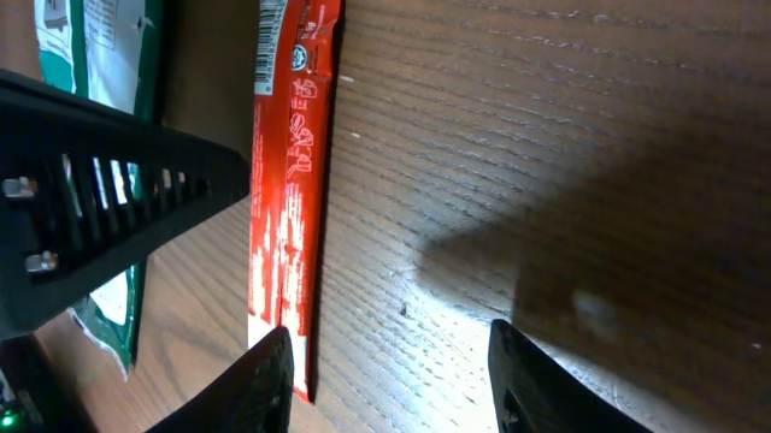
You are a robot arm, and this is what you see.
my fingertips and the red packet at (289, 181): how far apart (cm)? ~6.6 centimetres
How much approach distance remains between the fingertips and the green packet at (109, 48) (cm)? ~11.9 centimetres
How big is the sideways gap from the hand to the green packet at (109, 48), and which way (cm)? left by 12.5 centimetres
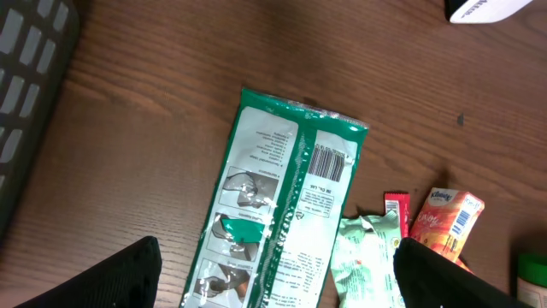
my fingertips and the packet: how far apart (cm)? ~18.9 centimetres
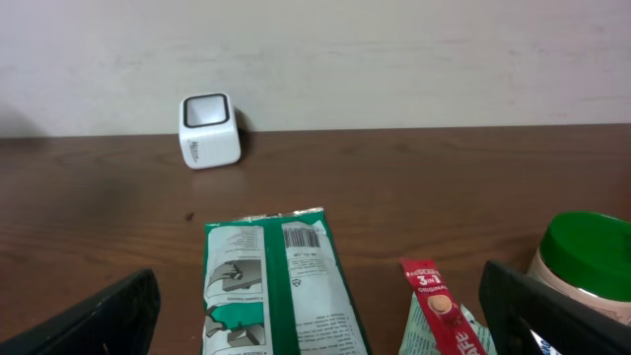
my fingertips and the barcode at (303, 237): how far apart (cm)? ~24.3 centimetres
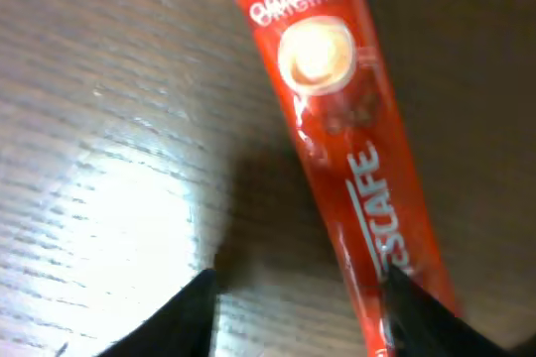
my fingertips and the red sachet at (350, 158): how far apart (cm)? ~4.4 centimetres
